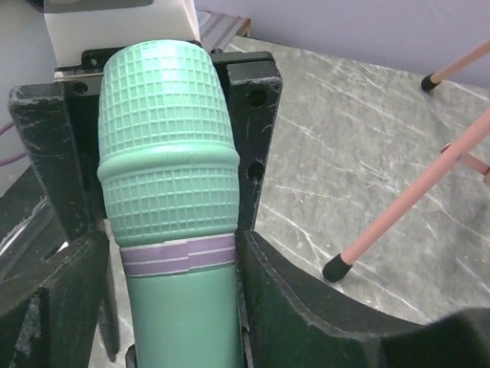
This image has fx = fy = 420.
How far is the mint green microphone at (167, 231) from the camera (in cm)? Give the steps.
Real span ≈ 3.9 cm
Edges: (113, 235), (236, 228)
Span in the image = √((236 − 113)² + (235 − 228)²) = 123 px
Distance from the camera = focal length × real span / span in the image = 420 × 3.9 / 123 = 13.3 cm
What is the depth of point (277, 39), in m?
0.72
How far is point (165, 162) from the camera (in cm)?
12.4
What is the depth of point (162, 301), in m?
0.12
